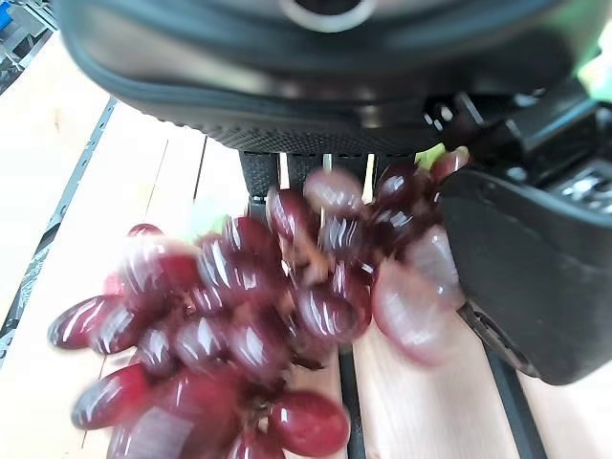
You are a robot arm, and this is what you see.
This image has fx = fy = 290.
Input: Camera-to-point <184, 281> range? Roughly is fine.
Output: From where the picture was taken, point <184, 281> is about 98 millimeters away.
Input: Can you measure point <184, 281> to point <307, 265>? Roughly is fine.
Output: The distance separating point <184, 281> and point <307, 265> is roughly 42 millimeters.
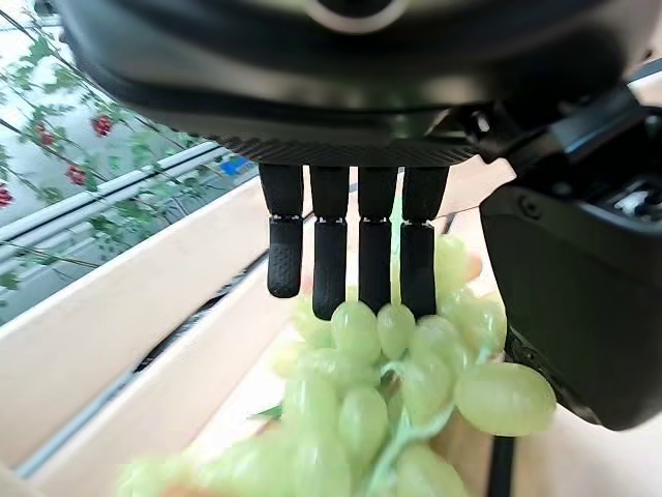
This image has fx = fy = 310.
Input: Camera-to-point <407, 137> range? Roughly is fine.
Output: From where the picture was taken, point <407, 137> is about 61 millimeters away.
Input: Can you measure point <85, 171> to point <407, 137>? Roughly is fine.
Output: The distance separating point <85, 171> and point <407, 137> is roughly 827 millimeters.
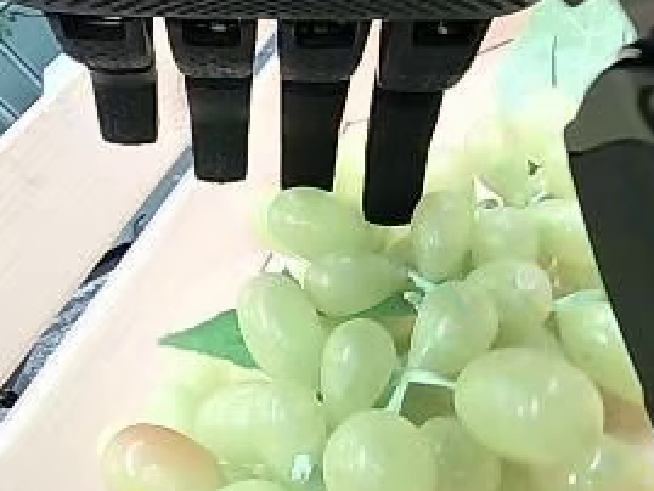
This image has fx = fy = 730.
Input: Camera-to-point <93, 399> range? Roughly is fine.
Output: From where the picture was taken, point <93, 399> is about 265 millimeters away.
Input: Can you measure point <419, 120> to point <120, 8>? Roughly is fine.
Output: The distance separating point <419, 120> and point <120, 8> is roughly 66 millimeters.
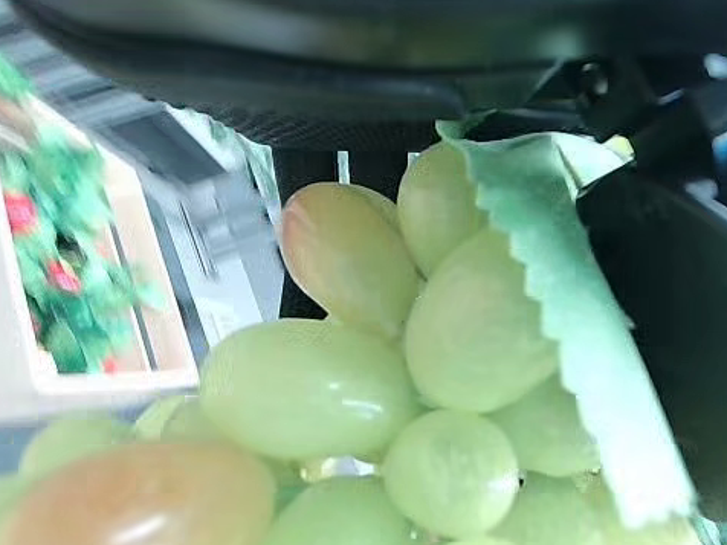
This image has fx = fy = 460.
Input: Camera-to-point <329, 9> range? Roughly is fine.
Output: From where the picture was taken, point <329, 9> is about 49 millimeters away.
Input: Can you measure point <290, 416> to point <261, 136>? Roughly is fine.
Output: The distance separating point <290, 416> and point <261, 136> is roughly 50 millimeters.
